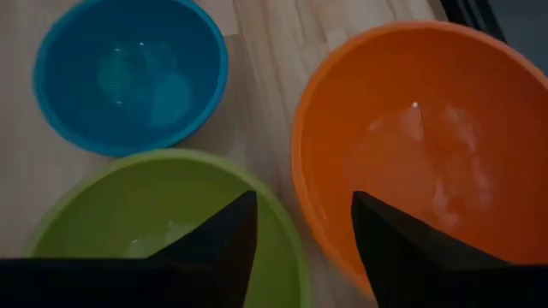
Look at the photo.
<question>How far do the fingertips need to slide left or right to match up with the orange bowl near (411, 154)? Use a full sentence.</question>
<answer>Compared with the fingertips, the orange bowl near (411, 154) sits off to the side by 0.13 m right.</answer>
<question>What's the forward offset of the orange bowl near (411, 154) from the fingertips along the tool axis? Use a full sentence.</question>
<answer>The fingertips would draw even with the orange bowl near (411, 154) after a forward move of 0.17 m.</answer>
